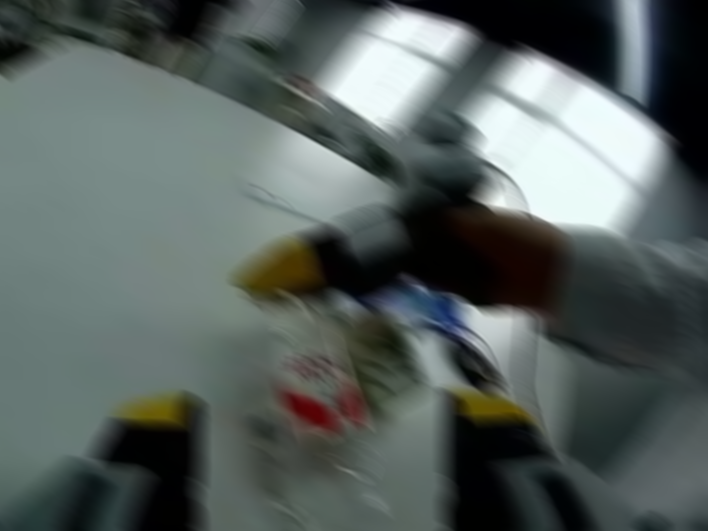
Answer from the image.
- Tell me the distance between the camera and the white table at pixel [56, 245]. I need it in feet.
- About 0.5 feet.
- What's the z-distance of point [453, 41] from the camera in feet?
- About 9.6 feet.
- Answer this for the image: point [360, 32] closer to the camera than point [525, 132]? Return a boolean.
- False
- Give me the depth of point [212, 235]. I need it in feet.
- About 1.0 feet.
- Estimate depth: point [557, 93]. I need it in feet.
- About 7.1 feet.
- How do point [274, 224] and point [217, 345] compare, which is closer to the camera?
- Point [217, 345].
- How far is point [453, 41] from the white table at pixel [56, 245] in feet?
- About 13.3 feet.
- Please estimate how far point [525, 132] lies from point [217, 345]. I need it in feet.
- About 9.9 feet.
